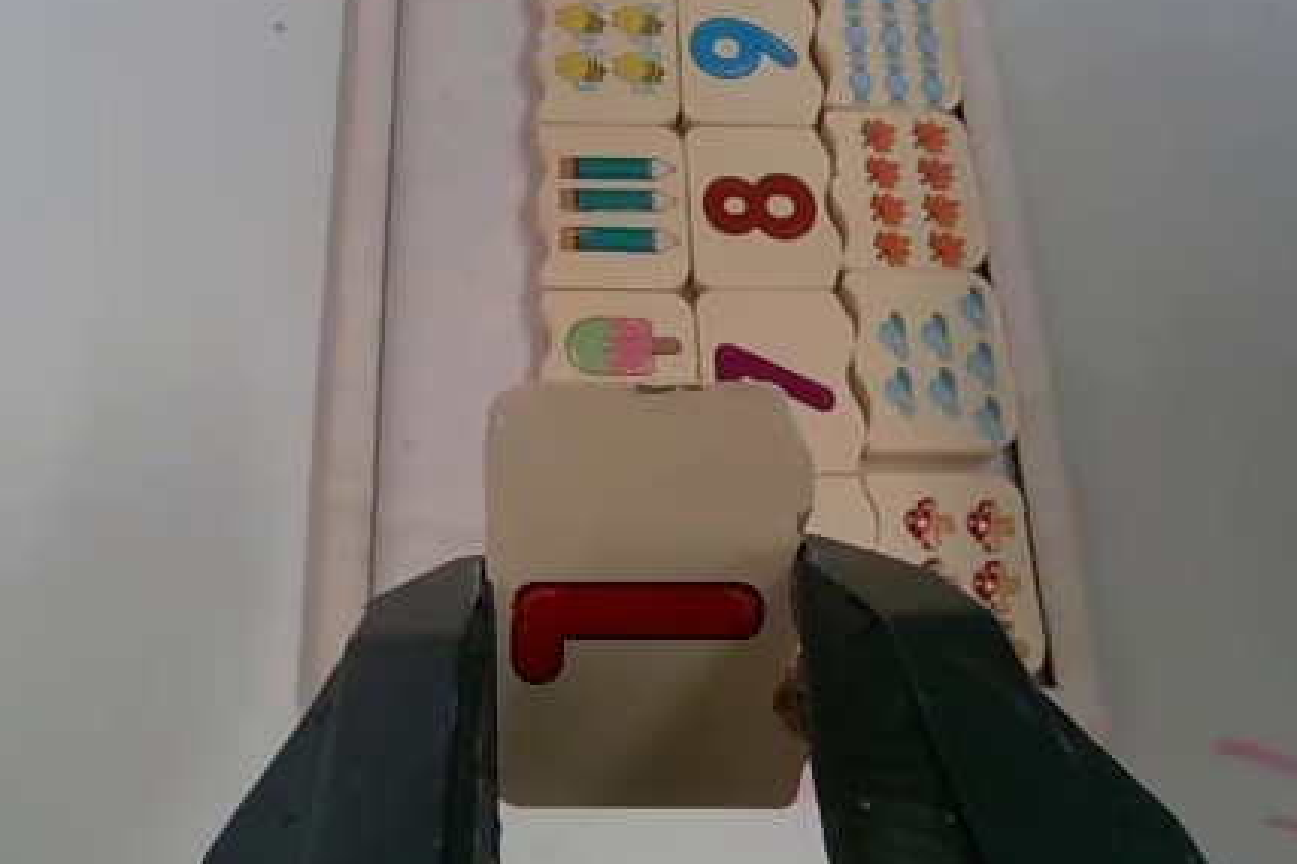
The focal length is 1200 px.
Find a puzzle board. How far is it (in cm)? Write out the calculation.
Location: (728, 159)
Endpoints: (334, 248), (1033, 283)
Span in the image = sqrt((1033 - 334)**2 + (283 - 248)**2) = 700 px
Physical span ~ 13.1 cm
Distance from the camera = focal length * physical span / span in the image = 1200 * 13.1 / 700 = 22.5 cm
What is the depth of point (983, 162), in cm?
23.2
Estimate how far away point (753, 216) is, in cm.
22.2
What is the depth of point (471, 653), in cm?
8.2
